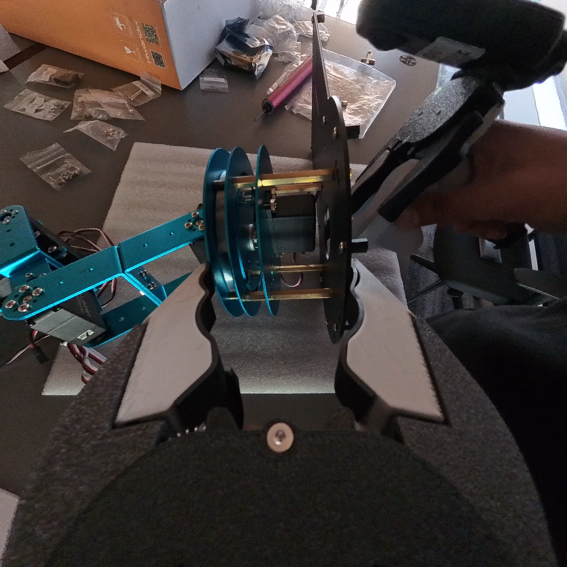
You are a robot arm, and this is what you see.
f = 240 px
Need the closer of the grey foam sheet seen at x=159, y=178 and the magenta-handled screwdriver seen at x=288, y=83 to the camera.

Of the magenta-handled screwdriver seen at x=288, y=83 and the grey foam sheet seen at x=159, y=178, the one nearer the lens is the grey foam sheet.

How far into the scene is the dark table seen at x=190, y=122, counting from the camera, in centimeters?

The dark table seen at x=190, y=122 lies at roughly 32.0 cm from the camera.

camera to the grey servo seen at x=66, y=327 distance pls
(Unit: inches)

The camera is separated from the grey servo seen at x=66, y=327 by 5.9 in.

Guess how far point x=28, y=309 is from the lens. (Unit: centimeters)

The distance from the camera to point x=28, y=309 is 12.8 cm.

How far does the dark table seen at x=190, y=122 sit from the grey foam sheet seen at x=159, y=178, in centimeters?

The direct distance between the grey foam sheet seen at x=159, y=178 and the dark table seen at x=190, y=122 works out to 10.7 cm.

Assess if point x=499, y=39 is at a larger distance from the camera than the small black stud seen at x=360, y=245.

Yep.

